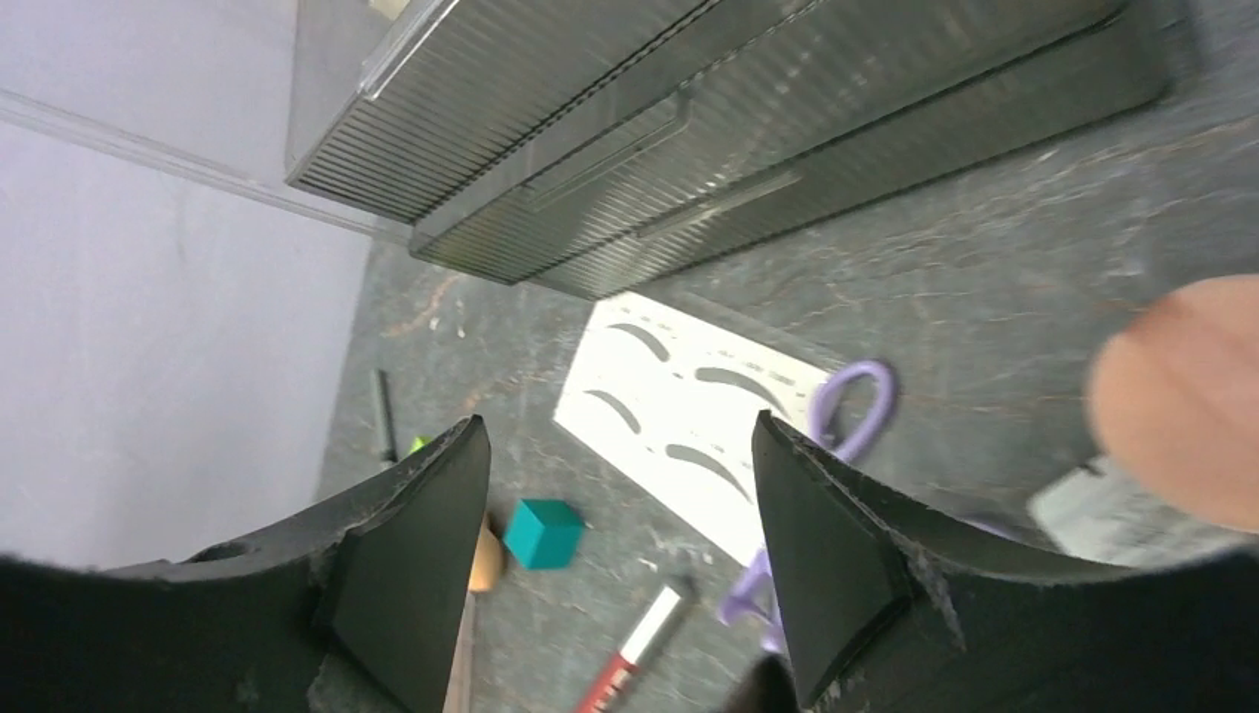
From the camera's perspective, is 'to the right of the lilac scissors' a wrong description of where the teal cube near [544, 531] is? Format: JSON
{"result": "yes"}

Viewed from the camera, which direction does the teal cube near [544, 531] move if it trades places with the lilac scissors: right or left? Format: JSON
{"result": "right"}

